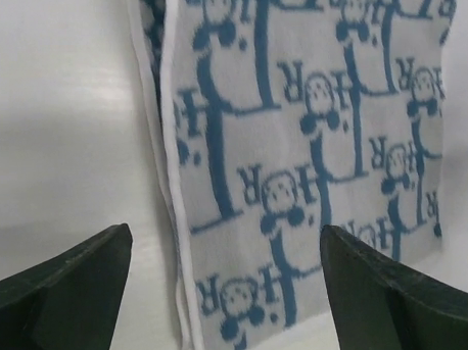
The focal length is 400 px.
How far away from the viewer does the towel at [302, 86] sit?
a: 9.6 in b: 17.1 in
a
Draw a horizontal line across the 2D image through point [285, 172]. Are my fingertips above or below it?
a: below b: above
a
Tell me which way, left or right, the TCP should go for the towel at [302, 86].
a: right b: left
a
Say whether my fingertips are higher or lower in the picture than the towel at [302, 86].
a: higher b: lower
b
